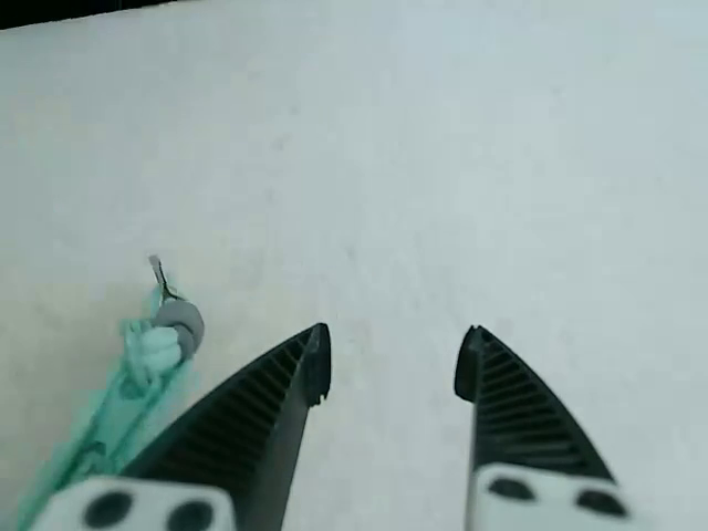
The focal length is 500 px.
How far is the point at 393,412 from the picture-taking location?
290 millimetres

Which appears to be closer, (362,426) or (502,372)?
(502,372)

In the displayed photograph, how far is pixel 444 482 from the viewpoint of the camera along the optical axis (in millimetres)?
276

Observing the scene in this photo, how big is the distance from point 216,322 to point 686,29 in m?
0.405

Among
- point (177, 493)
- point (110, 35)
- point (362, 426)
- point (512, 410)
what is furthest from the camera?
point (110, 35)

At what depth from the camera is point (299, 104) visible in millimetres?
370

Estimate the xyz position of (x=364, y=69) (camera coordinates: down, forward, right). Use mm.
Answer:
(-149, 379, 0)

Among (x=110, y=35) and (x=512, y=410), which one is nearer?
(x=512, y=410)

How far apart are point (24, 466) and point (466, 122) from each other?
35.4cm

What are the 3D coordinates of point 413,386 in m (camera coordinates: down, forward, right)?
(0.071, 0.294, 0.029)

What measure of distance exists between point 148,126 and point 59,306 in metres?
0.142

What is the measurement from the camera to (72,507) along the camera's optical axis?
70mm

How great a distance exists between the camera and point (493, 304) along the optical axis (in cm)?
31.0

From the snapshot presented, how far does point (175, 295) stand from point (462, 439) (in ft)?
0.632

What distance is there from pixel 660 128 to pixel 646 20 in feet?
0.323

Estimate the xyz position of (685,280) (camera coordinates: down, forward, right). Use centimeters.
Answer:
(0.9, 31.0, 19.9)

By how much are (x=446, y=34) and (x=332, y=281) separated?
219 mm

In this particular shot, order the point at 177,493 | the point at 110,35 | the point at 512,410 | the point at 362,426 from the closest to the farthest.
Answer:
the point at 177,493, the point at 512,410, the point at 362,426, the point at 110,35

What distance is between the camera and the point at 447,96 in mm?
367

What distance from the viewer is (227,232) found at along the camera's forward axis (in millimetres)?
334

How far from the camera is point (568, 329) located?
0.303 metres

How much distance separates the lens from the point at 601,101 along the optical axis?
362 millimetres

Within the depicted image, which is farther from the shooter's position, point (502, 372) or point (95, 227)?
point (95, 227)
